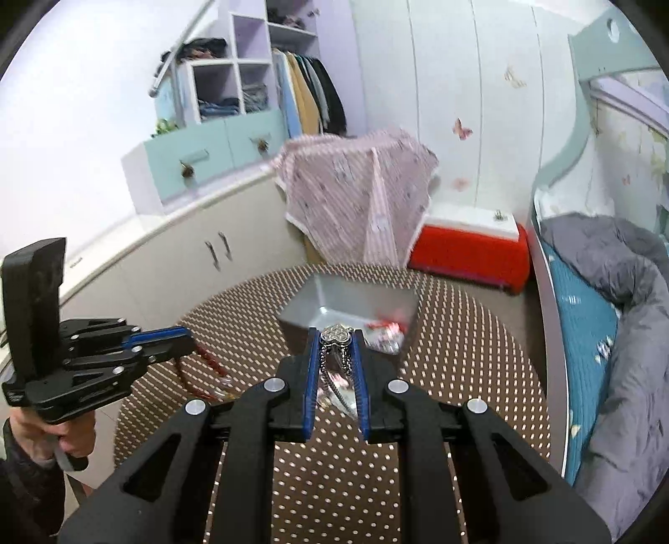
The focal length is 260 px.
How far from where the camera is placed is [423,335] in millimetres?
321

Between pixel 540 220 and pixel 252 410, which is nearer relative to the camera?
pixel 252 410

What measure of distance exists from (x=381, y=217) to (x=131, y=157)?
1058 millimetres

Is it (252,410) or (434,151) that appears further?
(434,151)

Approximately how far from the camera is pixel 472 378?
0.253m

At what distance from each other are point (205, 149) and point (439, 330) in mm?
1007

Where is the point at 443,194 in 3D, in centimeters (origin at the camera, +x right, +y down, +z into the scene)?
(71.4, -51.2, 152.6)

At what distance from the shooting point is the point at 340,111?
136.5cm

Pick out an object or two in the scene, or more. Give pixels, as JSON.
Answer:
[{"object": "silver chain necklace", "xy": [335, 337]}]

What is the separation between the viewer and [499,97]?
3.240ft

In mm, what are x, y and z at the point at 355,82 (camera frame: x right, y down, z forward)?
(134, -1186, 1289)

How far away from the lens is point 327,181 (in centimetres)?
107.0

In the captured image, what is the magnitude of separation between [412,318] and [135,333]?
0.264 metres

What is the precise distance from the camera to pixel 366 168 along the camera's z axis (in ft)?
3.104

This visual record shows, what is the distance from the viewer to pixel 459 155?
1329 mm

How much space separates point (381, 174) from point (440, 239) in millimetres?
613

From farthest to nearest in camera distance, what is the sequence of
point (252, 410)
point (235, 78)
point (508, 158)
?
point (508, 158) → point (235, 78) → point (252, 410)

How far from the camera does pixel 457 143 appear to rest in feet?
4.253
